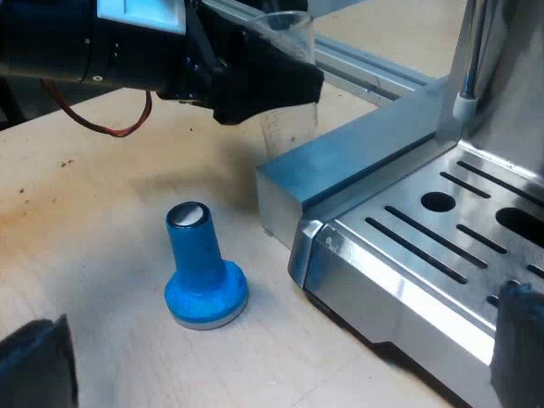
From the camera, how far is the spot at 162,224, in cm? 41.5
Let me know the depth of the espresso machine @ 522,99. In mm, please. 320
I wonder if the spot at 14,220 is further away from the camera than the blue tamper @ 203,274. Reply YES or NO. YES.
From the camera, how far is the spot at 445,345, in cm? 25.6
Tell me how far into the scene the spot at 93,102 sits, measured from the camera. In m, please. 0.573
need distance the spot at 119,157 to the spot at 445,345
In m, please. 0.333
